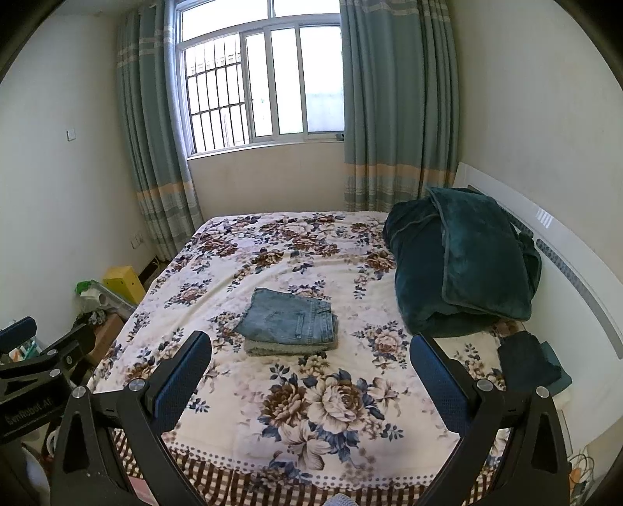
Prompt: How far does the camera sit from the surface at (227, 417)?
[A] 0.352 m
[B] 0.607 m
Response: B

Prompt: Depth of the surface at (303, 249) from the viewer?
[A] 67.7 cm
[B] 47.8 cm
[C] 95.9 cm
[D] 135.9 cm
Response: D

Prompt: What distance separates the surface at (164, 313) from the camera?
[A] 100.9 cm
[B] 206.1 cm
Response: A

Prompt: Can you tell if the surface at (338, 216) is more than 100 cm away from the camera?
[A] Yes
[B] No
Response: A

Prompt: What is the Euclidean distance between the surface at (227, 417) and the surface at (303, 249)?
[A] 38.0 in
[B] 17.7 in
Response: A

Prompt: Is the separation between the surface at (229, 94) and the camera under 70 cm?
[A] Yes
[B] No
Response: B

